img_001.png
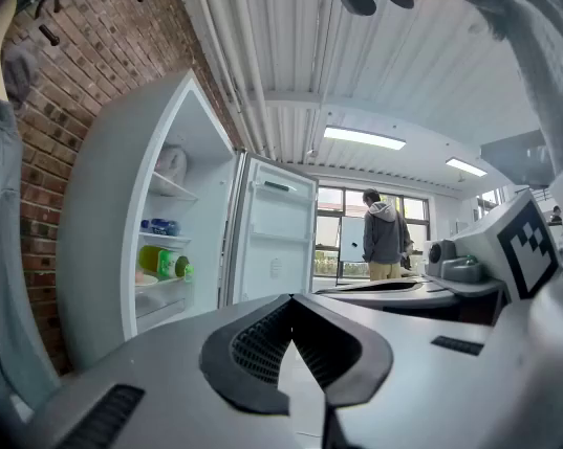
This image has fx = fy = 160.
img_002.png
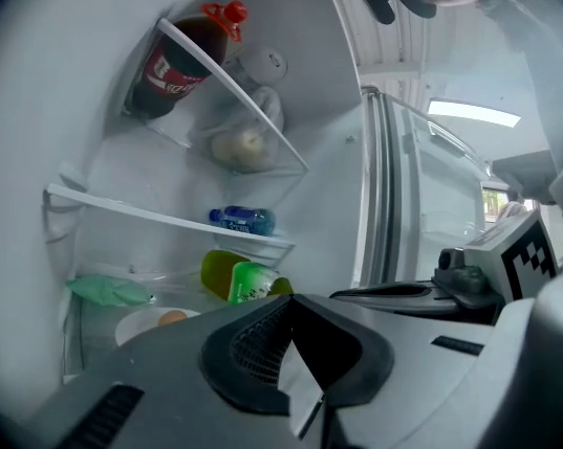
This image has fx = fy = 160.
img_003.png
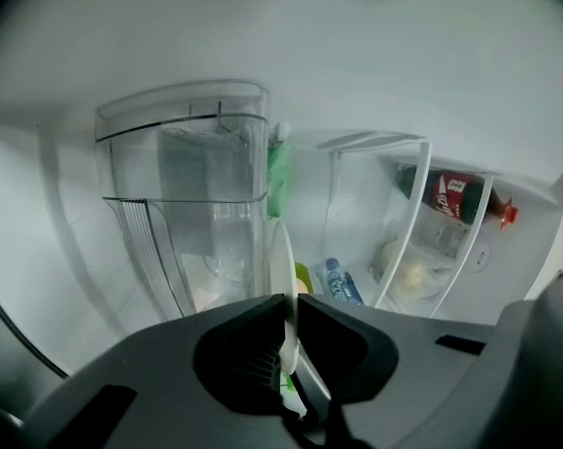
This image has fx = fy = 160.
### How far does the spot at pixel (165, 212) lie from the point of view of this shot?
0.3 ft

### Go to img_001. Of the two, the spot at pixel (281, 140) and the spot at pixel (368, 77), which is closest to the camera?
The spot at pixel (368, 77)

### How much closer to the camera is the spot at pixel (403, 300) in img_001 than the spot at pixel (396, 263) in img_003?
0.3 ft

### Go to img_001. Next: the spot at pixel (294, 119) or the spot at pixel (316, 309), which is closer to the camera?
The spot at pixel (316, 309)

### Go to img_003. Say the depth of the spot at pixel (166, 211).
0.3 ft

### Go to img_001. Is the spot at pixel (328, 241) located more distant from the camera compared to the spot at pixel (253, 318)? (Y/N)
Y

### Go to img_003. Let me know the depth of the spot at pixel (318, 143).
1.0 ft

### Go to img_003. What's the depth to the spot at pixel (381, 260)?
1.5 ft

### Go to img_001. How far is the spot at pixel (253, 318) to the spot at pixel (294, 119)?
9.0 ft

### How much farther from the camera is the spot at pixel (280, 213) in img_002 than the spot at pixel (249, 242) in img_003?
1.0 ft

